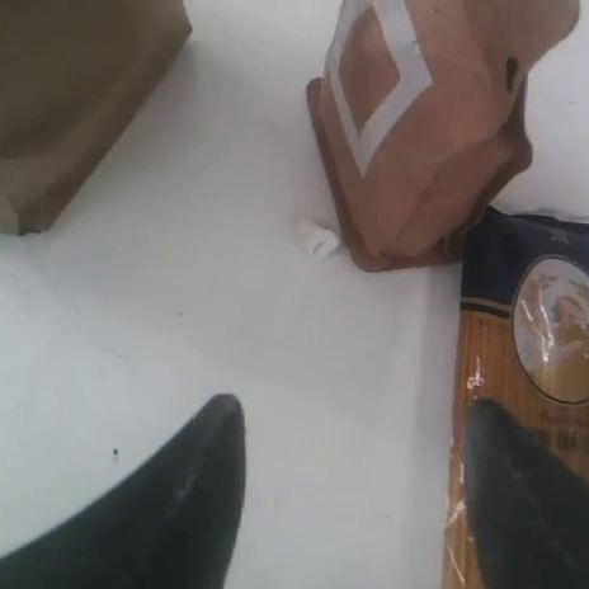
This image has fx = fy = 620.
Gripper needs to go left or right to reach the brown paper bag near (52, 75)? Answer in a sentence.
The side of the gripper that the brown paper bag near (52, 75) is on is the left.
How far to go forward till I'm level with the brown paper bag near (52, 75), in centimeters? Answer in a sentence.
Ignoring sideways offset, the brown paper bag near (52, 75) is ahead of the fingertips along the approach axis by 16.2 centimeters.
